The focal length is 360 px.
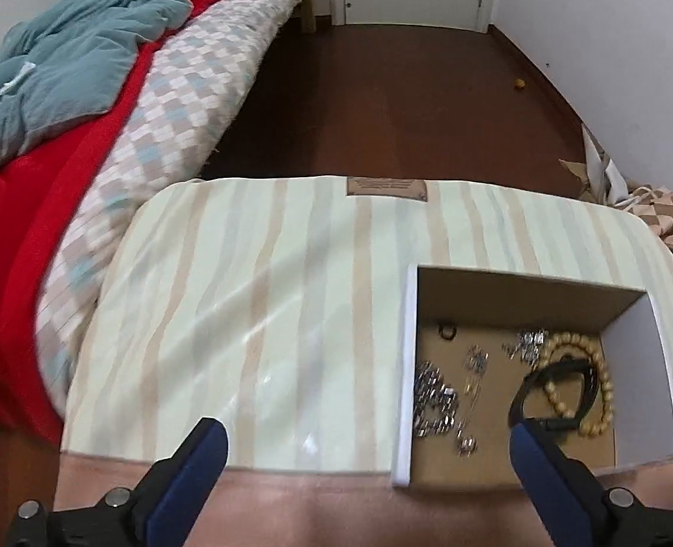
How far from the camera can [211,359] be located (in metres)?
0.25

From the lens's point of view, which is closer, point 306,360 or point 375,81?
point 306,360

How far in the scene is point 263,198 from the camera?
1.112 ft

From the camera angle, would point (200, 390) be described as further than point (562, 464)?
Yes

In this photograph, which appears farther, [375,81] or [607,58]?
[375,81]

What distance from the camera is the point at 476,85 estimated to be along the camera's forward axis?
1.33 m

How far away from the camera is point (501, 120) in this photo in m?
1.17

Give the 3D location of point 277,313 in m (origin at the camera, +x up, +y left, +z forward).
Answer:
(-0.030, 0.044, 0.266)

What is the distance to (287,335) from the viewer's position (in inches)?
10.11

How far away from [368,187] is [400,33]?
1.91m

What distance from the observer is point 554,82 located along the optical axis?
1.21 m

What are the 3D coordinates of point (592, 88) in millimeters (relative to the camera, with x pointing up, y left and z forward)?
(722, -907, 958)

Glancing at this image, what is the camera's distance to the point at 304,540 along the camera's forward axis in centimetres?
17.9

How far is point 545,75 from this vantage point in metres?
1.27

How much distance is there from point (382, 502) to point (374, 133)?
1.11 metres

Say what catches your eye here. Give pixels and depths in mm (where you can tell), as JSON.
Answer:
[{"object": "striped cloth", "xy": [269, 318], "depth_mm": 264}, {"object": "bed", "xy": [39, 153]}, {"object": "wooden bead bracelet", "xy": [605, 389]}, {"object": "black band", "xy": [569, 367]}, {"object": "small dark ring", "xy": [446, 333]}, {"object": "open box", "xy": [410, 365], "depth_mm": 169}]

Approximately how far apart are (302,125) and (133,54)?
73.7 cm

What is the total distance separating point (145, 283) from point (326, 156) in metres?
0.85
